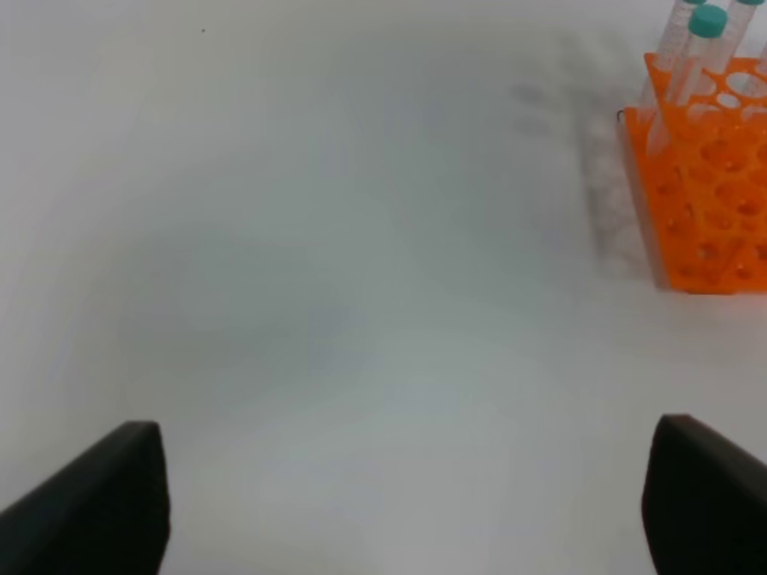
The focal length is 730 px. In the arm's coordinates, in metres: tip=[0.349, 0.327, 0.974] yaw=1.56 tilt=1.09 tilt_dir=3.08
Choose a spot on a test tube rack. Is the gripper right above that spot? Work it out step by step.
Test tube rack: at (707, 215)
Going straight down, the gripper lands: below the picture
Gap right in the picture ≈ 0.215 m
Gap up in the picture ≈ 0.269 m
Picture right, in the arm's axes = (cos(yaw), sin(yaw)) = (cos(1.56), sin(1.56)) = (0.011, 1.000)
Picture up, in the arm's axes = (-sin(yaw), cos(yaw)) = (-1.000, 0.011)
Move = gap right * picture right + gap up * picture up = 0.215 * (0.011, 1.000) + 0.269 * (-1.000, 0.011) = (-0.267, 0.218) m
New position = tip + move = (0.349, 0.327) + (-0.267, 0.218) = (0.082, 0.545) m
Distance to move = sqrt((-0.267)^2 + 0.218^2) = 0.345 m
Lined up (within 0.02 m)? 0.345 >= 0.02, so no
